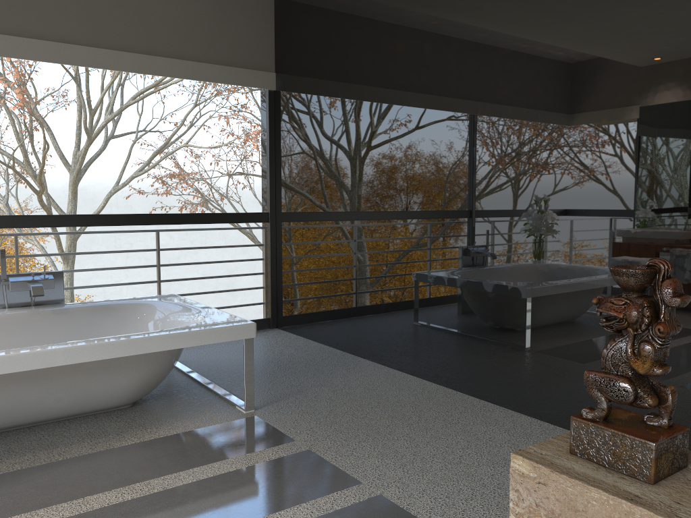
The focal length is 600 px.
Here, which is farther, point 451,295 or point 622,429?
point 451,295

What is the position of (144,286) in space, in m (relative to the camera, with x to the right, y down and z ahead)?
(-2.16, 0.37, 6.43)

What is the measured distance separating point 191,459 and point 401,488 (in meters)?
0.98

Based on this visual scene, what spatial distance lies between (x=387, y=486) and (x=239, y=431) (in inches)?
36.9

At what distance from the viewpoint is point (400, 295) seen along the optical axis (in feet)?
13.5

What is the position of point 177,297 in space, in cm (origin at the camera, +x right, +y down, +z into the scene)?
(-119, 31, 424)

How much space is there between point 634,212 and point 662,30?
0.80m

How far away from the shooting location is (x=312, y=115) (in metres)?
4.92

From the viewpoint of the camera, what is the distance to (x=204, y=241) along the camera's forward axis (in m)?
6.91

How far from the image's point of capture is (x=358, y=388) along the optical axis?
377 centimetres

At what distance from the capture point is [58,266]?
5.89 meters

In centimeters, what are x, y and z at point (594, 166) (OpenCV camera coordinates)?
(120, -42, 289)

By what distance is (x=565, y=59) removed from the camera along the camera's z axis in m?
2.99

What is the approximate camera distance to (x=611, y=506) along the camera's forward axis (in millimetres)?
970

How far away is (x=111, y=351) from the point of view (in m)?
2.89

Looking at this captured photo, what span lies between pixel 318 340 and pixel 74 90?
3.73 meters

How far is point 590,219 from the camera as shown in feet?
9.59

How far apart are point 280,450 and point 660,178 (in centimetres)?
212

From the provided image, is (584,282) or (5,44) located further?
(5,44)

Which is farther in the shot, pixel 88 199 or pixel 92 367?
pixel 88 199

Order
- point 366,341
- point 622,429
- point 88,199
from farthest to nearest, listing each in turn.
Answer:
point 88,199
point 366,341
point 622,429

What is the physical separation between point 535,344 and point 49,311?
9.67ft

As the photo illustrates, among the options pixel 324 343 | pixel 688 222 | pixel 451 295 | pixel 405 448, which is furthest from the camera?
pixel 324 343
